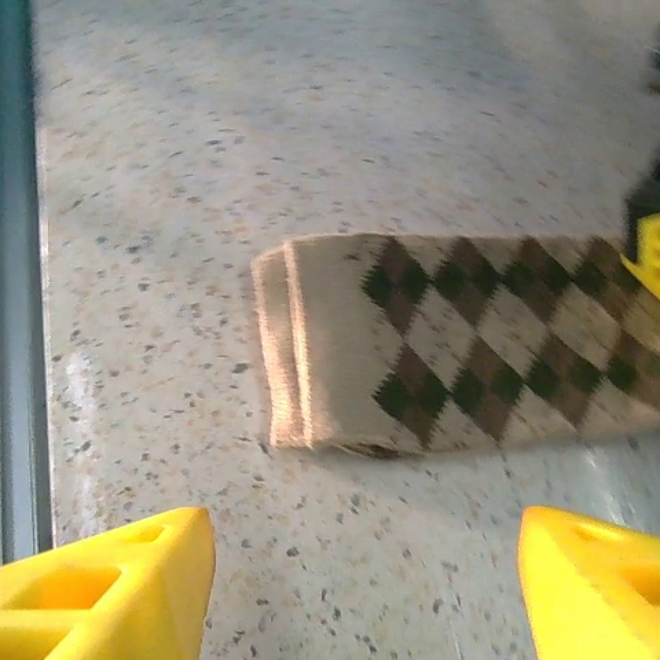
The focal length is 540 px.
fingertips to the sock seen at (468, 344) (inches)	4
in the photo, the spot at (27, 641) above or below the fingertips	below
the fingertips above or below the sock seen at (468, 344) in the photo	below
